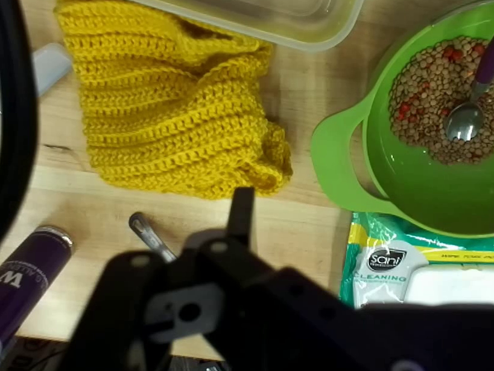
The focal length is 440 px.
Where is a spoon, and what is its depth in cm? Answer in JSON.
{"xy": [465, 116], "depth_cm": 38.5}
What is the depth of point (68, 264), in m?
0.480
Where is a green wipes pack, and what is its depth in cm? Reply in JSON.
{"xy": [411, 264], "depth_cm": 42.6}
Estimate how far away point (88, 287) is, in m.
0.494
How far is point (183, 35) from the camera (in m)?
0.322
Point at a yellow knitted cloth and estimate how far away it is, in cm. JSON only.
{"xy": [184, 139], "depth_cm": 34.1}
